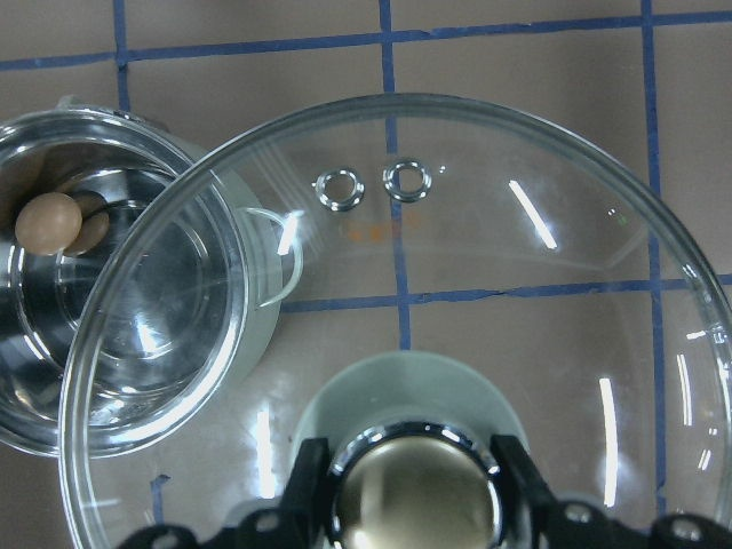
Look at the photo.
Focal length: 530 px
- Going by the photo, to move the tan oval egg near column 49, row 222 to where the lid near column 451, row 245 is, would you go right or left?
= right
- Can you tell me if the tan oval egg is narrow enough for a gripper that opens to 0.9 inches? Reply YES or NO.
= NO
